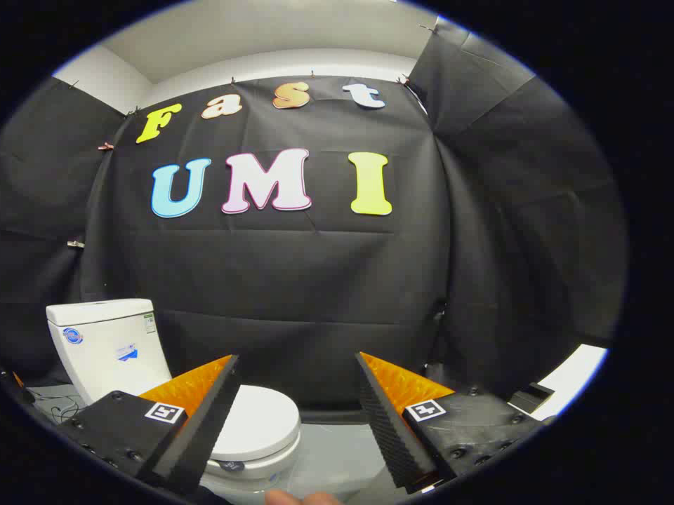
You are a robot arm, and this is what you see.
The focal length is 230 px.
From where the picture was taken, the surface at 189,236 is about 814 mm away.
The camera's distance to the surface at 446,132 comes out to 814 mm.
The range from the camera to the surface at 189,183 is 861 mm.
